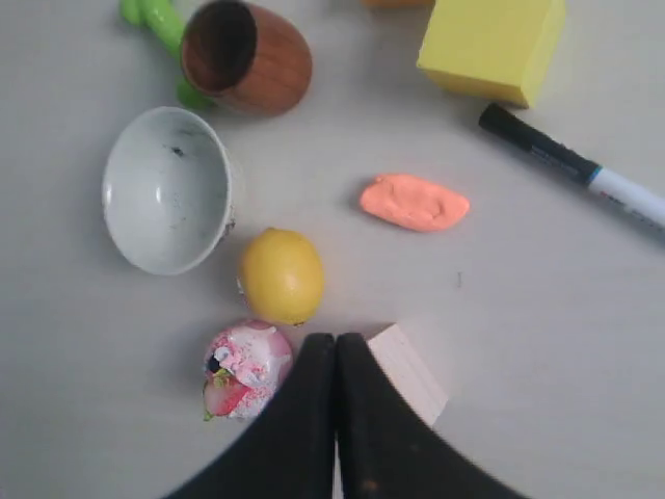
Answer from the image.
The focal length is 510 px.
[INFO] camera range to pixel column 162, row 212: 44.0 centimeters.
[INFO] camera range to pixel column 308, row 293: 34.9 centimeters.
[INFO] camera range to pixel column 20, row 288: 55.0 centimeters.
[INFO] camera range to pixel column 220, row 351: 37.4 centimeters.
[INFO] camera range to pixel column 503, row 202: 32.8 centimeters.
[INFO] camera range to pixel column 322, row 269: 37.0 centimeters.
